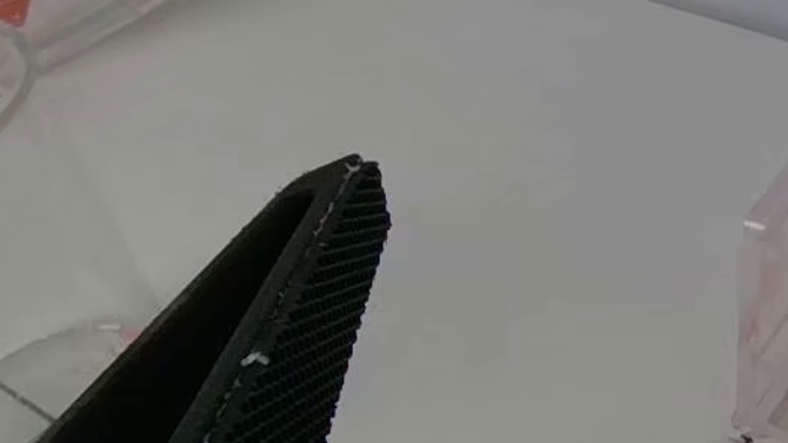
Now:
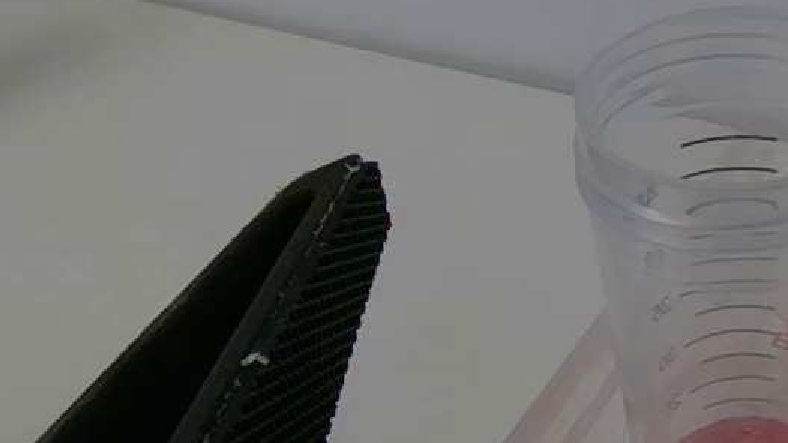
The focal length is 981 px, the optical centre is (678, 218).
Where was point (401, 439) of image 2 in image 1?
[623, 229]
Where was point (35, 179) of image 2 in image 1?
[311, 46]
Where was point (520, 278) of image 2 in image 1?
[694, 133]
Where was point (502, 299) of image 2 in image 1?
[683, 146]
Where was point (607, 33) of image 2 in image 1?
out of view
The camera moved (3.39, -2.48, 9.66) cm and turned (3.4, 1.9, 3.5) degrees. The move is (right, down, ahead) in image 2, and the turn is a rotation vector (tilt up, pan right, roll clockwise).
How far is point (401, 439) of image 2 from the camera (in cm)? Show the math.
In image 1: (623, 229)
Lens distortion: small
With the camera's turn undone = (623, 229) rotated by (-3.4, -1.9, -3.5) degrees = (593, 292)
Shift in x = 593 - 401 = 192 px
Pixels from centre = 593 - 678 = -85 px
Depth = (focal length * move right - pixels from centre * move ahead) / shift = (981 * 3.39 - (-85) * 9.66) / 192 = (3325.59 - (-821.1)) / 192 = 4146.69 / 192 = 21.6 cm
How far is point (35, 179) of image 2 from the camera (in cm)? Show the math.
In image 1: (311, 46)
Lens distortion: small
With the camera's turn undone = (311, 46) rotated by (-3.4, -1.9, -3.5) degrees = (268, 127)
Shift in x = 268 - 35 = 233 px
Pixels from centre = 268 - 678 = -410 px
Depth = (focal length * move right - pixels from centre * move ahead) / shift = (981 * 3.39 - (-410) * 9.66) / 233 = (3325.59 - (-3960.6)) / 233 = 7286.19 / 233 = 31.3 cm
